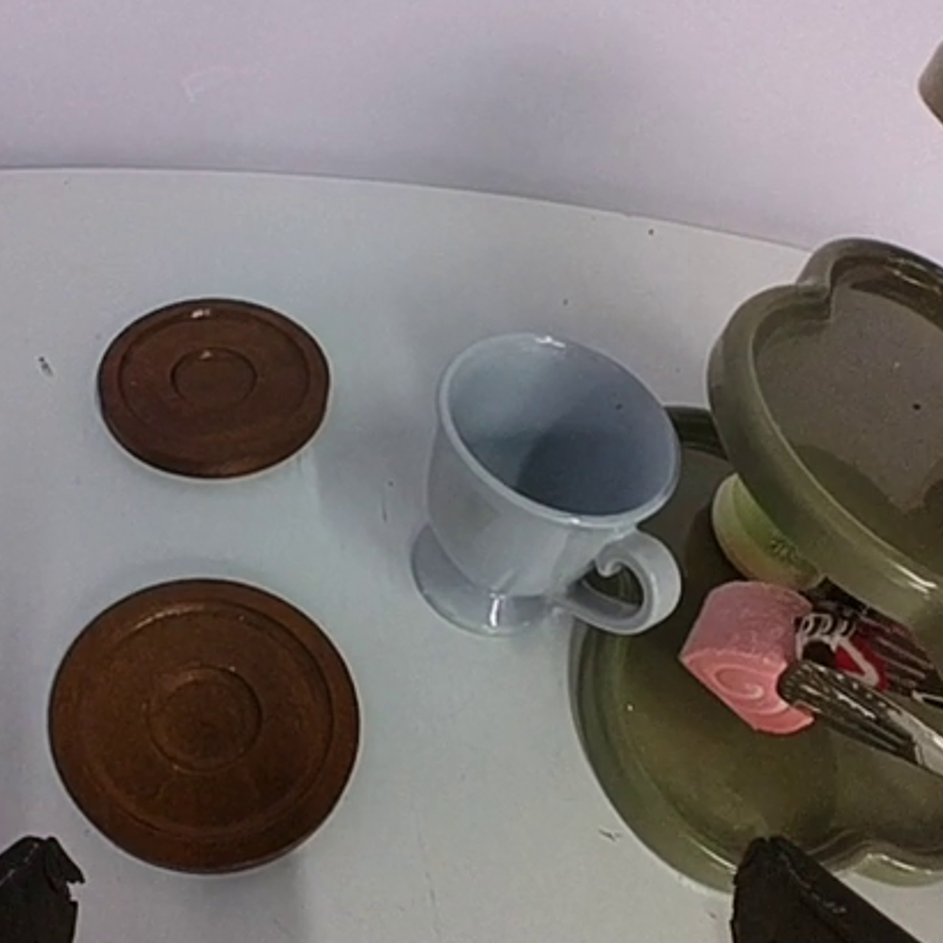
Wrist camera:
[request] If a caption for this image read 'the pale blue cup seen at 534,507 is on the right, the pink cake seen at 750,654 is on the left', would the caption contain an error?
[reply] yes
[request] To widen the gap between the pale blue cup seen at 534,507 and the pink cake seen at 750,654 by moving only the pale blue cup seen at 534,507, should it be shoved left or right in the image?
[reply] left
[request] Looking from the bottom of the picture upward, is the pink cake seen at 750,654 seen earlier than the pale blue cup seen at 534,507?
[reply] yes
